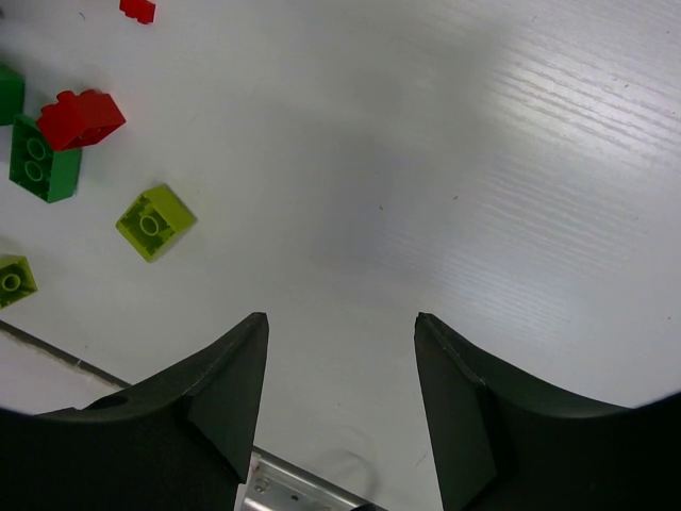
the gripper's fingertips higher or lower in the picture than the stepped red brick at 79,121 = lower
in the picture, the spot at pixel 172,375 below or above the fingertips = below
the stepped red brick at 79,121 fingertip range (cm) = 19.7
